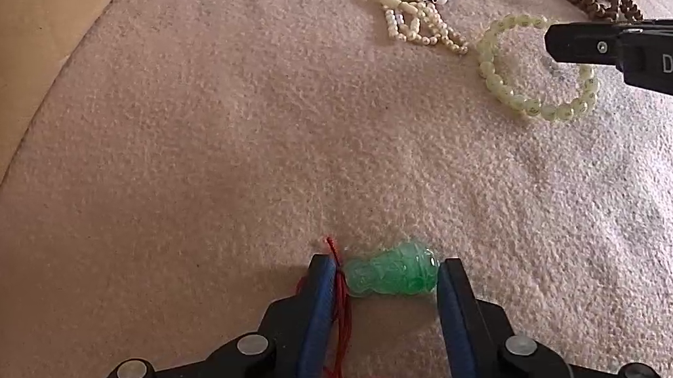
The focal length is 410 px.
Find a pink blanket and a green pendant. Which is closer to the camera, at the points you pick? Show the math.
Pink blanket: pixel (237, 114), depth ≈ 14.5 cm
Green pendant: pixel (405, 268), depth ≈ 12.2 cm
Depths: 12.2 < 14.5
Closer: green pendant
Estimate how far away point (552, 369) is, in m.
0.07
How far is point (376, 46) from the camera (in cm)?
17.6
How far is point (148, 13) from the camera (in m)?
0.16
